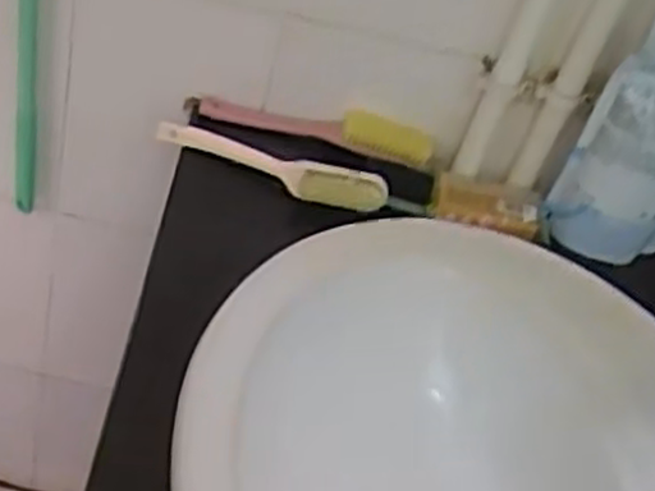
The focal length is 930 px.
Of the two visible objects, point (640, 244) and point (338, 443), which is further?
point (640, 244)

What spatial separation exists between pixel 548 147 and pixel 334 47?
212 mm

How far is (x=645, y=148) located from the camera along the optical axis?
82.0 cm

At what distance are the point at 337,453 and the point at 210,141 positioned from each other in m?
0.330

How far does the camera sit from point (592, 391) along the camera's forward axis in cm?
75.7

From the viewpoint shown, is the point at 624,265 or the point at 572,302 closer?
the point at 572,302

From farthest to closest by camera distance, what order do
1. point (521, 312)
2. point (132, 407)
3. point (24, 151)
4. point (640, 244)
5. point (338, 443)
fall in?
point (24, 151) → point (640, 244) → point (521, 312) → point (338, 443) → point (132, 407)

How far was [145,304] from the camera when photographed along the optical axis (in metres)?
0.698

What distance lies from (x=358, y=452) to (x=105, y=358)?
21.37 inches

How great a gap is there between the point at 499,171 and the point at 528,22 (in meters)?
0.149

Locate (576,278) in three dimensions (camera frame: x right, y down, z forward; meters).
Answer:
(0.205, 0.030, 0.830)

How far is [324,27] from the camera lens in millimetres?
877

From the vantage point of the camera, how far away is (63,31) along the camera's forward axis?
0.967 m

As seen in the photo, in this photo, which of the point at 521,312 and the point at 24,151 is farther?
the point at 24,151

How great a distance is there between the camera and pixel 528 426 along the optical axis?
29.24 inches

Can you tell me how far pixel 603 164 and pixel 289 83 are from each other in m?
0.291

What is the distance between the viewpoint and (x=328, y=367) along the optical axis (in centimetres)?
74.1

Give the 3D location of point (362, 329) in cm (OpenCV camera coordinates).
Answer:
(2.7, 6.9, 76.7)

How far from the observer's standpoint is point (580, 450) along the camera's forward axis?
731 mm

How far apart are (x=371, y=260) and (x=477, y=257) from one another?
96 millimetres

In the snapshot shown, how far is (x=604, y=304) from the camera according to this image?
80.6 cm

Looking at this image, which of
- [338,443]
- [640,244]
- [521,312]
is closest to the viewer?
[338,443]

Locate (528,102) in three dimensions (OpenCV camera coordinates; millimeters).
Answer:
(170, -121, 871)
